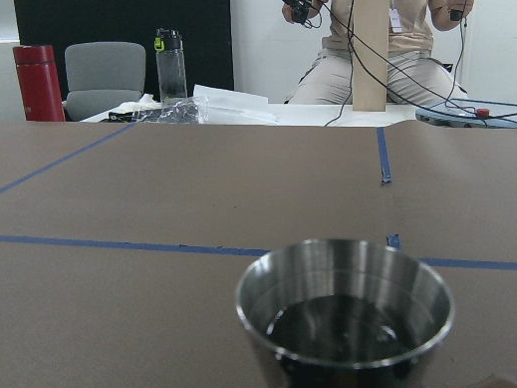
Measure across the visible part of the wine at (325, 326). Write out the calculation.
Physical size ~ 3.4 cm
Opposite edges: (269, 323), (407, 332)
Apparent size = sqrt((407 - 269)**2 + (332 - 323)**2) = 138 px
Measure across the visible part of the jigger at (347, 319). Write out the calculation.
Physical size ~ 4.8 cm
Opposite edges: (239, 319), (453, 319)
Apparent size = 453 - 239 = 214 px
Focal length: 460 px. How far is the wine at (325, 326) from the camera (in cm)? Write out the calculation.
Distance = focal length * physical size / apparent size = 460 * 3.4 / 138 = 11.3 cm
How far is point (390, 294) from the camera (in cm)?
11.9
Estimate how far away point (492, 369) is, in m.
0.237
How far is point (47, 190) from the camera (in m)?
0.488
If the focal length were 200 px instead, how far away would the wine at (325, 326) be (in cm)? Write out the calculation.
Distance = focal length * physical size / apparent size = 200 * 3.4 / 138 = 4.9 cm
